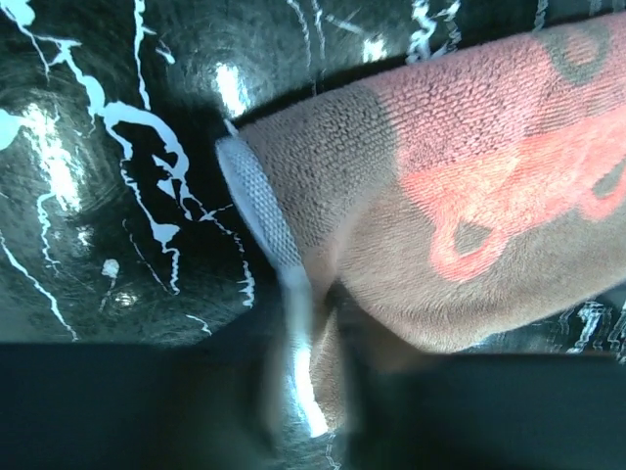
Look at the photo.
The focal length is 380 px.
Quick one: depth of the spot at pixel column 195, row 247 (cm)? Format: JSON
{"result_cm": 13.2}
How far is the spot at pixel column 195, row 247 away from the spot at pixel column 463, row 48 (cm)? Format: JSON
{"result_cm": 12.0}
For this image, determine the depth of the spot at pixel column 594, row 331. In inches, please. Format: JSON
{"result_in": 11.0}
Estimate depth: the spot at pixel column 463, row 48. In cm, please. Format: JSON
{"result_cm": 13.8}
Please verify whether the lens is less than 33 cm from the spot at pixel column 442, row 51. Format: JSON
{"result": true}
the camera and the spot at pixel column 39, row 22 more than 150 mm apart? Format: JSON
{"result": false}
